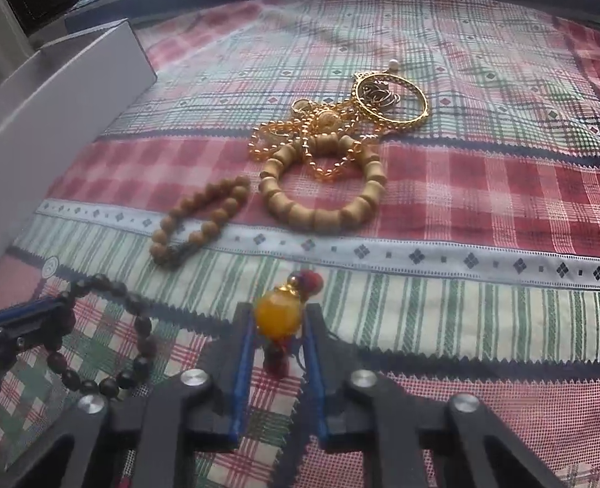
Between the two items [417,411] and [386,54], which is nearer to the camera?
[417,411]

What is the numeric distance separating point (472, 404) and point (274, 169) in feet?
0.649

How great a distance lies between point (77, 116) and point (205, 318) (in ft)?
0.931

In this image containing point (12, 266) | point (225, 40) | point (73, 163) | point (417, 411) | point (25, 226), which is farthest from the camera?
point (225, 40)

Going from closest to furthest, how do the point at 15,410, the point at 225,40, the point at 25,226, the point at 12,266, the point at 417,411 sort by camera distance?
1. the point at 417,411
2. the point at 15,410
3. the point at 12,266
4. the point at 25,226
5. the point at 225,40

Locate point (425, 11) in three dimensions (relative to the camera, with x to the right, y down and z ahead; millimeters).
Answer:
(172, -300, 349)

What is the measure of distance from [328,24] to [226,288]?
0.352m

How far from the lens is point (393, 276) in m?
0.184

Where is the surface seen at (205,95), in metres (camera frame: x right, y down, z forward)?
(-0.097, -0.154, 0.320)

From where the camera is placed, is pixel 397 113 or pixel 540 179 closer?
pixel 540 179

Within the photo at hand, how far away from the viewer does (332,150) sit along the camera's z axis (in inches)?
9.36

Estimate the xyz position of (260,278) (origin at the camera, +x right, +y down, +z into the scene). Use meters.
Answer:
(-0.023, 0.020, 0.198)

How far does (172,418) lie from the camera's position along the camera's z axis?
0.060 meters

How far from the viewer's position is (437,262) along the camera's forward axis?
0.182m

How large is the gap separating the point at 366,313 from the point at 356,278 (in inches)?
0.83

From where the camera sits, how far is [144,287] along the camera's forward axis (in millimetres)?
211

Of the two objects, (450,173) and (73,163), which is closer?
(450,173)

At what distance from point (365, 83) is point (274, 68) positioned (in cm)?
12.0

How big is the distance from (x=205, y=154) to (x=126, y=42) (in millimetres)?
209

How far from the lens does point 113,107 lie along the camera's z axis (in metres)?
0.335

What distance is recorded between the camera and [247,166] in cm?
25.3

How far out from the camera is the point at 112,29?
0.290 m

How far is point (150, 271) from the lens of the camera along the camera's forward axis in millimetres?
218
